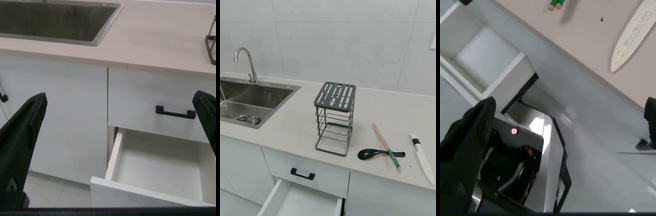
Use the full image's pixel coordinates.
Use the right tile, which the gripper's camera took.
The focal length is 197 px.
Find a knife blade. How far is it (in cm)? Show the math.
Location: (637, 33)
Endpoints: (626, 26), (643, 38)
Size in the image = √((643 - 626)² + (38 - 26)²) = 21 px
Real size ≈ 2.7 cm
Depth = focal length · real size / size in the image = 197 · 2.7 / 21 = 25.3 cm
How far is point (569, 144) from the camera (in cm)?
97.1
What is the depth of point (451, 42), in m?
0.715
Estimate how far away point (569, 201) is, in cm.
97.2
